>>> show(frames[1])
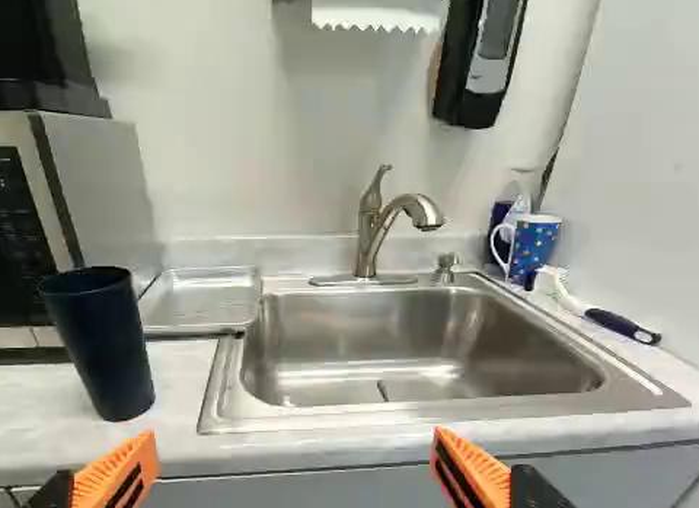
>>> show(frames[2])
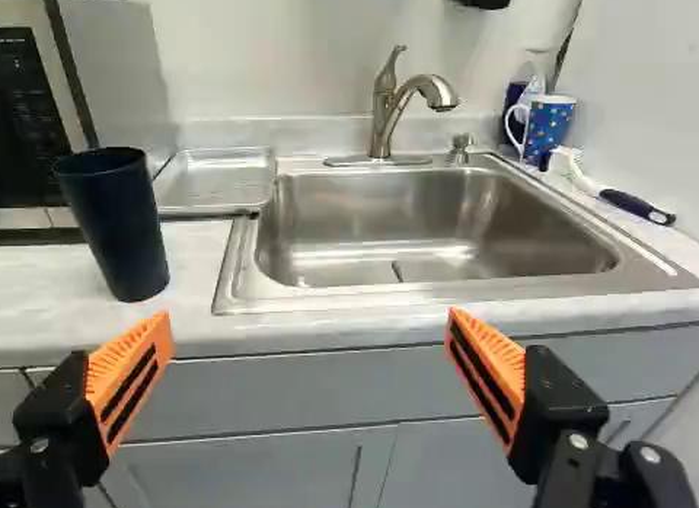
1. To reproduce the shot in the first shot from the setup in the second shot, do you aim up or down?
Up
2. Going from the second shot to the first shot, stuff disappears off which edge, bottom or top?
Bottom
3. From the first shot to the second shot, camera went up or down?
Down
